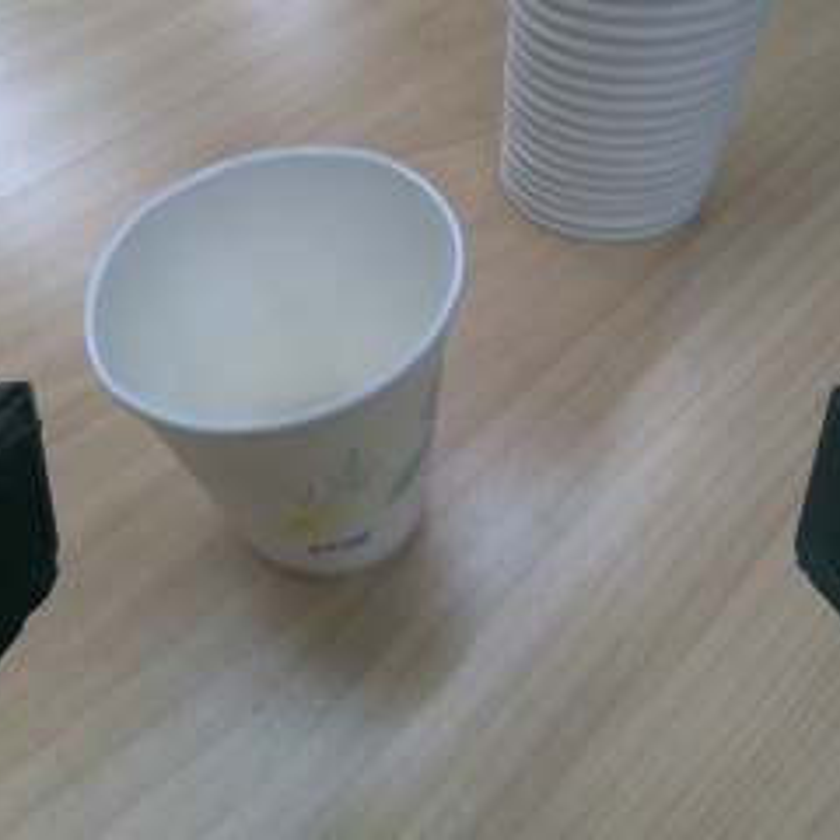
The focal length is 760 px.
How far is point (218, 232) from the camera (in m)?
0.167
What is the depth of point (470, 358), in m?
0.229
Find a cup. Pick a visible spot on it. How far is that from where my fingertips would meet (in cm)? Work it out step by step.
Where the fingertips would meet: at (445, 433), depth ≈ 11.2 cm
Cup: at (278, 285), depth ≈ 18.3 cm
Forward = object depth − fingertip depth = 18.3 − 11.2 = 7.1 cm
Right of the fingertips ≈ -3.4 cm
Down from the fingertips ≈ -3.4 cm
Distance = √(forward² + right² + down²) = √(7.1² + (-3.4)² + (-3.4)²) = 8.6 cm
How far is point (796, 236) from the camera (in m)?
0.248
